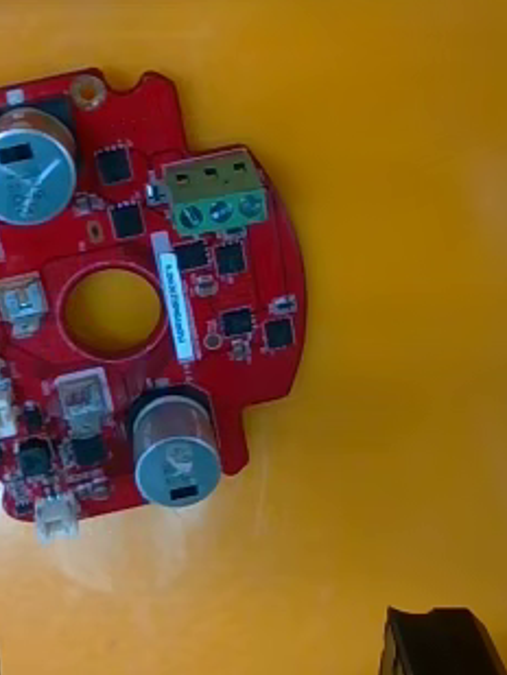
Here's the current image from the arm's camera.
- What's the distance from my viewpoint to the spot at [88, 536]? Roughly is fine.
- 20 centimetres
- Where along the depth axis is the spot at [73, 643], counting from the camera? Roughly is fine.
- 22 centimetres
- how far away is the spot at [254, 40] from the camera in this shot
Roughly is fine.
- 15 centimetres
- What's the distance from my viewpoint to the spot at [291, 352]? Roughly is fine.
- 17 centimetres
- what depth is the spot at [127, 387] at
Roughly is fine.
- 17 centimetres
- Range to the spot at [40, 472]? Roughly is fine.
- 17 centimetres
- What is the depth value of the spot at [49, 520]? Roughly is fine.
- 17 centimetres
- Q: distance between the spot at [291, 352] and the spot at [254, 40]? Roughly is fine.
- 6 centimetres
